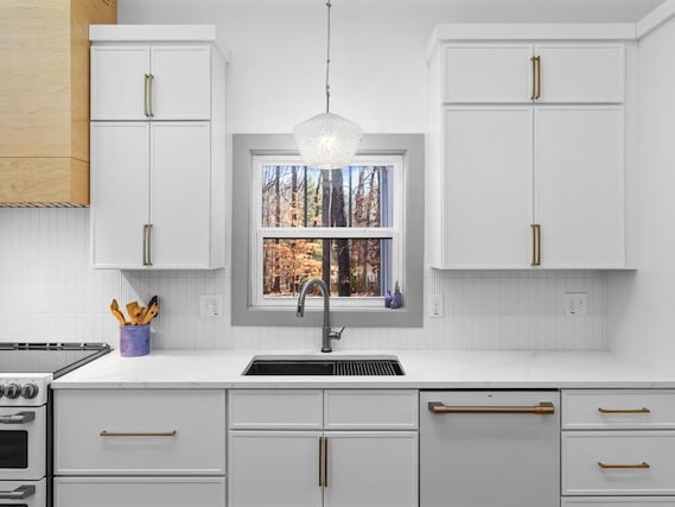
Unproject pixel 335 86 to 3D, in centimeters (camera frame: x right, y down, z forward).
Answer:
(-1, -82, 269)

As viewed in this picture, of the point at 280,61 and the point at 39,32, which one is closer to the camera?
the point at 39,32

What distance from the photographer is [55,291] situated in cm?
269

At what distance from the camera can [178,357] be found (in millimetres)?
2504

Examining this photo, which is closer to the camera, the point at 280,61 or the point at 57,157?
the point at 57,157

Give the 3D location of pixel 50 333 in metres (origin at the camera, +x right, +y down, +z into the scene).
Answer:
(-1.42, 0.39, 2.69)

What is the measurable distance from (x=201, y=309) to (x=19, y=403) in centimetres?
89

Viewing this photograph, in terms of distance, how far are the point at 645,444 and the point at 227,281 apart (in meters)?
1.93

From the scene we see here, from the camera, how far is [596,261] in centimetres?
237

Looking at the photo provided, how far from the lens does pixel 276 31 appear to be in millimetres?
2699

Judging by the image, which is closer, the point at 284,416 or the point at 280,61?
the point at 284,416

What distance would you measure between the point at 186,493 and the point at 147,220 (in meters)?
1.13

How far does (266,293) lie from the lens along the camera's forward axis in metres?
2.83

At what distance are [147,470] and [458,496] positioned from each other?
1.20 m

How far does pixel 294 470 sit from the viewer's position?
210 cm

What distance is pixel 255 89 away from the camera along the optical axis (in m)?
2.69

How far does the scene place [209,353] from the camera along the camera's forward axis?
2.61 metres

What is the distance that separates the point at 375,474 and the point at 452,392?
43 centimetres

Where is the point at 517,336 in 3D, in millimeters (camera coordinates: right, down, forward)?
(886, 408, 2694)

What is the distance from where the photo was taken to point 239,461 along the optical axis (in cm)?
210

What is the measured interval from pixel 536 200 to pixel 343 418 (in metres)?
1.23
